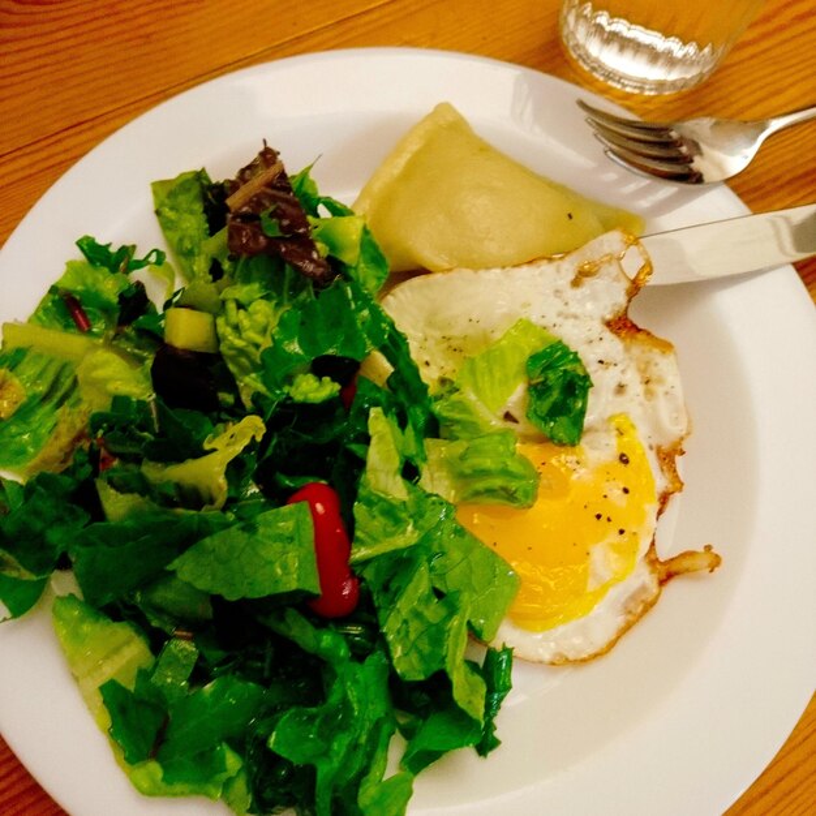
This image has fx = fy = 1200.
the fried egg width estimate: 3.1in
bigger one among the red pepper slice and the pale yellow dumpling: the pale yellow dumpling
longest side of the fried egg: 4.9in
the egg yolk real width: 2.2in
